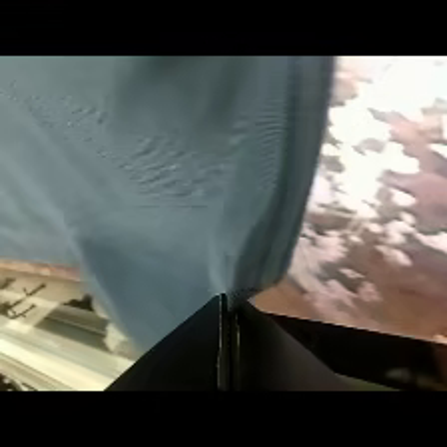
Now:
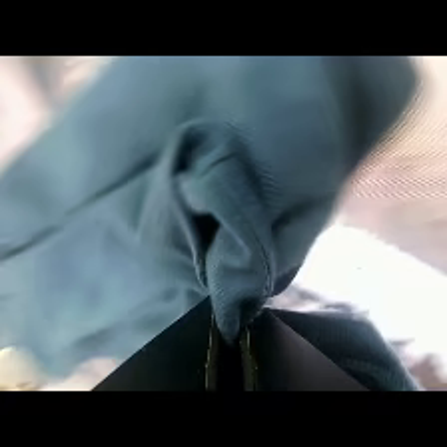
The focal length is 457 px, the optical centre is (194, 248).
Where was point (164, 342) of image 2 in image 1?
on the gripper
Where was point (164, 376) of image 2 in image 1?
on the gripper
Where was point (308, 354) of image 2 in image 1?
on the gripper
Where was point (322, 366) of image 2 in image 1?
on the gripper
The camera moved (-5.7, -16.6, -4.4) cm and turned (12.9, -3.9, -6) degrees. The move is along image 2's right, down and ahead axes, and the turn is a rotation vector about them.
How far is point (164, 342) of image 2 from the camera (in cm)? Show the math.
Same point in image 1: it moves with the camera, so can't triangulate
Estimated depth ≈ 12.8 cm
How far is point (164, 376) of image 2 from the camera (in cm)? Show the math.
Same point in image 1: it moves with the camera, so can't triangulate
Estimated depth ≈ 10.8 cm
